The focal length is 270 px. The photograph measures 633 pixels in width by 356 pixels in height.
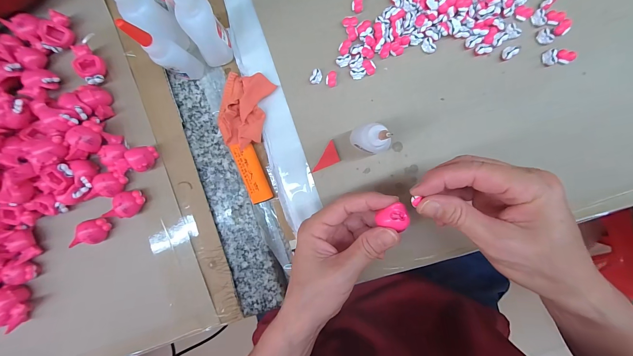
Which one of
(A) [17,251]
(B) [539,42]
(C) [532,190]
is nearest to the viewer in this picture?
(C) [532,190]

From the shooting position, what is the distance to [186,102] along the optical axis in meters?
0.287

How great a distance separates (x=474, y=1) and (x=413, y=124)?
11.9 cm

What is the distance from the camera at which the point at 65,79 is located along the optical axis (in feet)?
0.922

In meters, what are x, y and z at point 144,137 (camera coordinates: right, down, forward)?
(-0.178, -0.042, 0.283)

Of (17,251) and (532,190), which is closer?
(532,190)

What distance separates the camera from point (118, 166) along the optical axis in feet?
0.845

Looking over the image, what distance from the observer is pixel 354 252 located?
0.210 m

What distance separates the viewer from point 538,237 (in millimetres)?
162

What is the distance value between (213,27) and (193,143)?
113 millimetres

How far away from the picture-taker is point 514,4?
247 mm

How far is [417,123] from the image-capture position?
26.8 centimetres

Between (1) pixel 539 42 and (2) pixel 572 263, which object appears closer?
(2) pixel 572 263

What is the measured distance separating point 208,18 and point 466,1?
22.5 centimetres

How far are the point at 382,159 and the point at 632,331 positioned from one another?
0.696 ft

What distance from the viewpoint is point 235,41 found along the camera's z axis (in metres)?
0.277

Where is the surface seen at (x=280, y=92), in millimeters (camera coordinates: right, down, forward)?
(-36, -86, 273)

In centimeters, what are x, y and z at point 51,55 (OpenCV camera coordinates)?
(-27.0, -12.5, 27.9)

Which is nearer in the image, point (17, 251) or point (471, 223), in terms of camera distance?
point (471, 223)

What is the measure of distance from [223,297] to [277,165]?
14.8 centimetres

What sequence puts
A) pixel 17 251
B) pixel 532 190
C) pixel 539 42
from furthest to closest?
pixel 17 251 → pixel 539 42 → pixel 532 190

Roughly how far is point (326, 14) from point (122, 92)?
0.222 meters

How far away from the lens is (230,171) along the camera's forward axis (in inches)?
11.24
